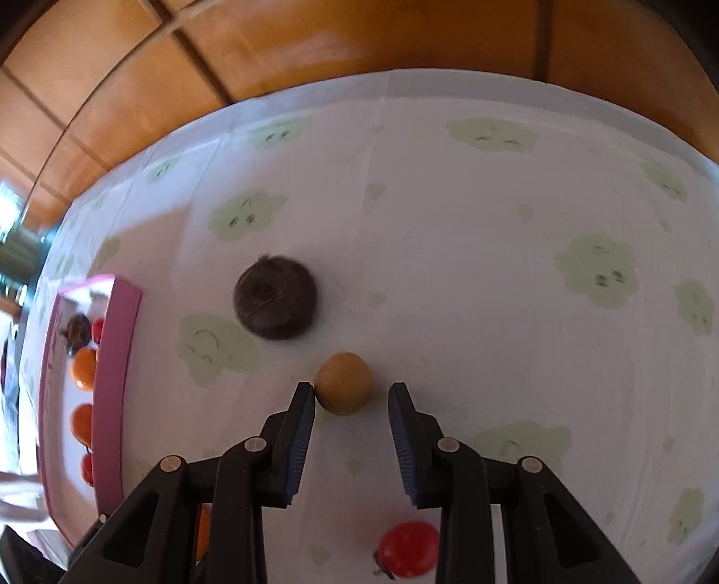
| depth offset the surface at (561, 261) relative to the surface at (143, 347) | -4cm |
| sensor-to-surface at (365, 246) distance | 16cm |
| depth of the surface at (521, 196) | 15cm |
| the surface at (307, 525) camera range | 10cm |
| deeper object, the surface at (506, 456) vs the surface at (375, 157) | the surface at (375, 157) |
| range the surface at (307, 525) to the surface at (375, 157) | 22cm |
